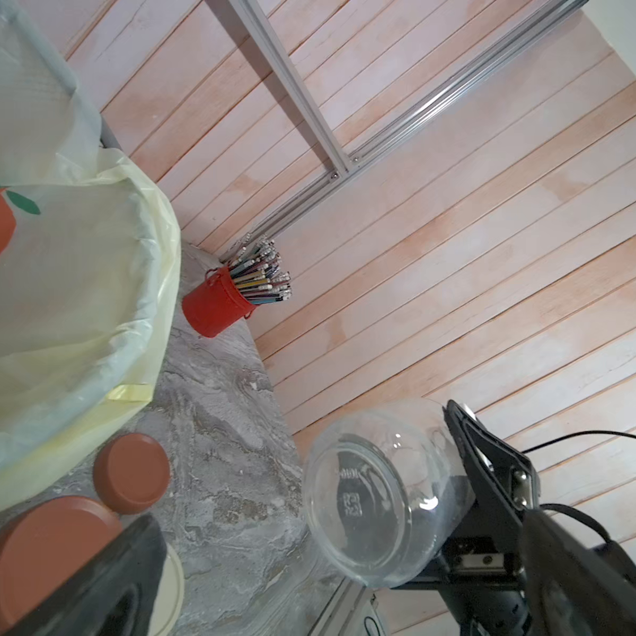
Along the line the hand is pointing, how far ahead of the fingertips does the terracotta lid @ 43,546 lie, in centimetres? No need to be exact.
8 cm
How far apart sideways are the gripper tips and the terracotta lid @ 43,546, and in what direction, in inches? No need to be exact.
7 in left
